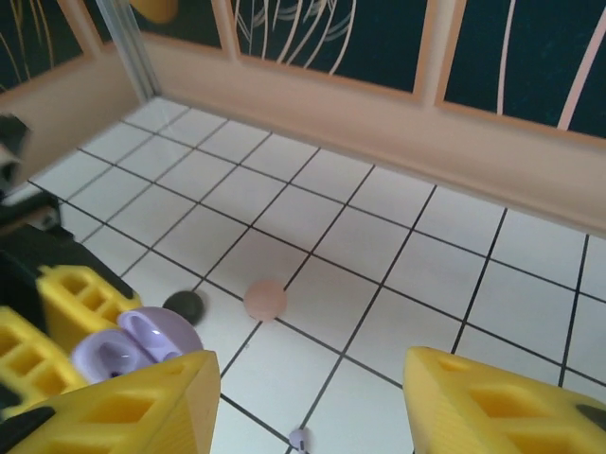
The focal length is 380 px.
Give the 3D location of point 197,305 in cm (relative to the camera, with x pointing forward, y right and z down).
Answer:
(43.5, -12.3, 8.7)

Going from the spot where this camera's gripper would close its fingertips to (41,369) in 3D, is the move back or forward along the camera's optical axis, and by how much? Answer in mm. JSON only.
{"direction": "forward", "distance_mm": 49}

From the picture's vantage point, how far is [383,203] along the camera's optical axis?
21.21 inches

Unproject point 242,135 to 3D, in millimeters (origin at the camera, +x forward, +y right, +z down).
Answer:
(674, -108, -172)

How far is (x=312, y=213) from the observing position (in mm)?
538

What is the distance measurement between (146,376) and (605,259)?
550 millimetres

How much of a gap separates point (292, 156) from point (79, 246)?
18.72 inches

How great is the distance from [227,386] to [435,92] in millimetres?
446

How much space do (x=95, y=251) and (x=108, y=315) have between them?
0.41 metres

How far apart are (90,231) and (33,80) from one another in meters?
0.32

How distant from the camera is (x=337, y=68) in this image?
556mm

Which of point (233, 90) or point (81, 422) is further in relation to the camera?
point (233, 90)

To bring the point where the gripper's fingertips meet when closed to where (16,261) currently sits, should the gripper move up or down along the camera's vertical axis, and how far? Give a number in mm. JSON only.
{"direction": "up", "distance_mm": 21}

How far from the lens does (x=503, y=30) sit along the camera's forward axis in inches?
16.11

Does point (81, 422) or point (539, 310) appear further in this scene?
point (539, 310)

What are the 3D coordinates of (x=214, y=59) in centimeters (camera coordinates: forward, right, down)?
(68.1, -16.2, -31.5)

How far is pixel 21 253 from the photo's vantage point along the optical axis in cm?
16.0

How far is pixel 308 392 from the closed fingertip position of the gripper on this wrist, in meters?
0.31

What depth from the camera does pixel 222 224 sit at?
1.758ft

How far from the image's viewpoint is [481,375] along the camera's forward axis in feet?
0.24

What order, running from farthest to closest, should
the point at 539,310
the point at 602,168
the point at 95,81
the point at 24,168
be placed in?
the point at 95,81 > the point at 24,168 > the point at 602,168 > the point at 539,310

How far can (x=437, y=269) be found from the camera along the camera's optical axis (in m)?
0.46

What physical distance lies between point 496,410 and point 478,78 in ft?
1.57

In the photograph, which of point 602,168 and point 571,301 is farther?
point 602,168

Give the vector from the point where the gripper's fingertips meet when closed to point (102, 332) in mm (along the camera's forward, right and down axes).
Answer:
(61, -85, 8)

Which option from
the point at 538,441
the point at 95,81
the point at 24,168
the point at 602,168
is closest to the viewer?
the point at 538,441

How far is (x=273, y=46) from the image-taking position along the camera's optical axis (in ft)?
1.94
